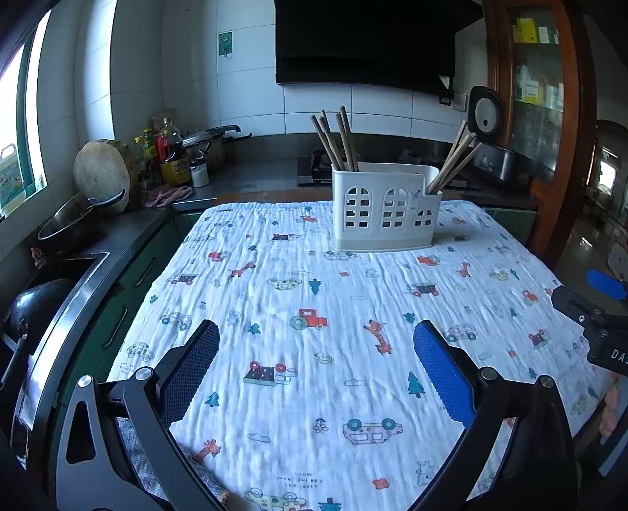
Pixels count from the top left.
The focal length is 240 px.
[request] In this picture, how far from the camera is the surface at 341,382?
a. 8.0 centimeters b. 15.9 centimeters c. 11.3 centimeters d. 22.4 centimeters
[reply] d. 22.4 centimeters
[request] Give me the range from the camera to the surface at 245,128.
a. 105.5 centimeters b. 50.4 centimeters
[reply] a. 105.5 centimeters
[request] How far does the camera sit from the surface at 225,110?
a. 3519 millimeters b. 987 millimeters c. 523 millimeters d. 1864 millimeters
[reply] b. 987 millimeters
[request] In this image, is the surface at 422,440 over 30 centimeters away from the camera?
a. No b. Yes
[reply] a. No
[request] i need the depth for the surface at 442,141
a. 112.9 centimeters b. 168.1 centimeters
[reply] a. 112.9 centimeters
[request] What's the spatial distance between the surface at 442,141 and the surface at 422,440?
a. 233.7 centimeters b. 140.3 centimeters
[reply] b. 140.3 centimeters
